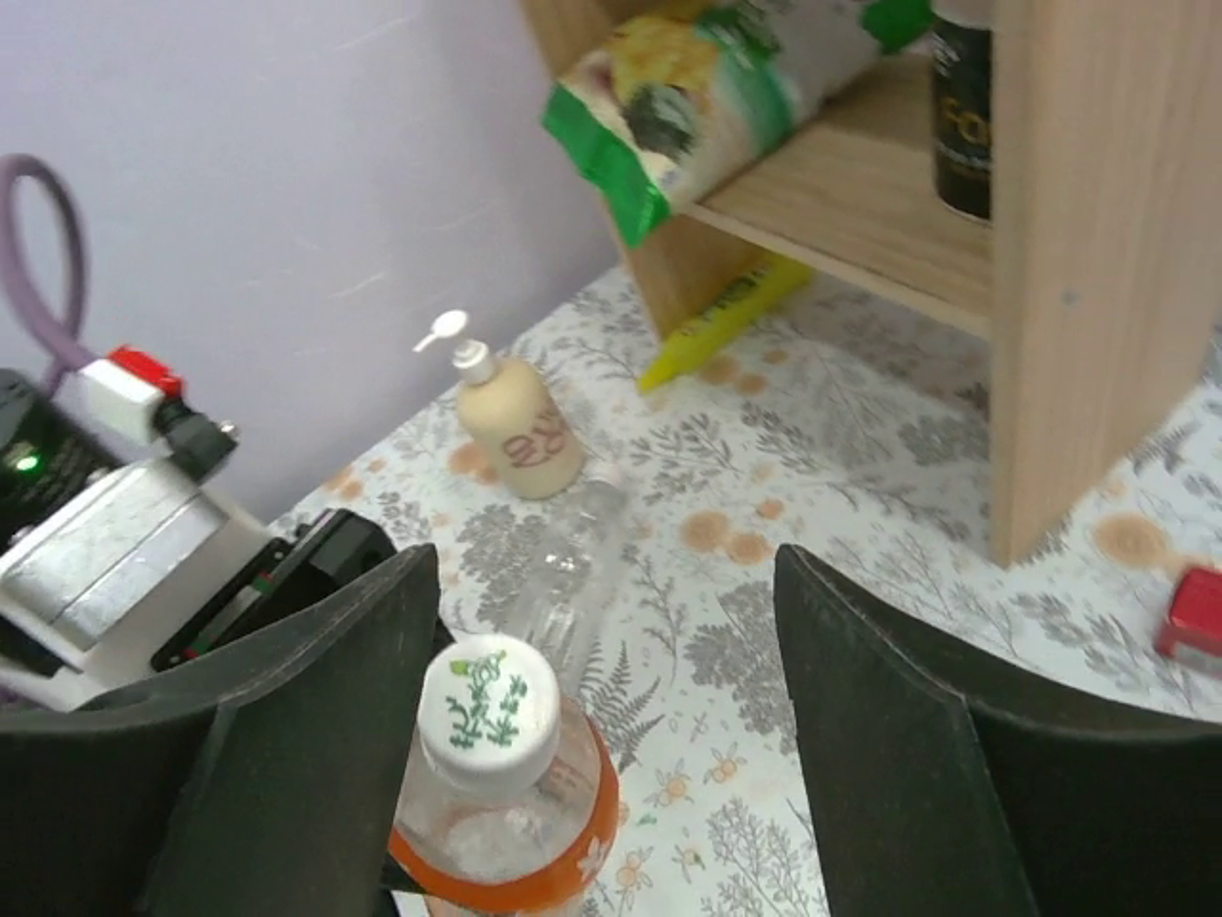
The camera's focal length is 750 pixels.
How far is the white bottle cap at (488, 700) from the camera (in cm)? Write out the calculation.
Physical span ≈ 3.3 cm
Edge pixels: (484, 799), (492, 635)
Span in the image = √((492 - 484)² + (799 - 635)²) = 164 px
Depth = focal length · physical span / span in the image = 750 · 3.3 / 164 = 15.1 cm
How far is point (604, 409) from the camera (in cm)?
73.6
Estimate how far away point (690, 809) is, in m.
0.47
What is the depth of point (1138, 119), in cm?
30.9
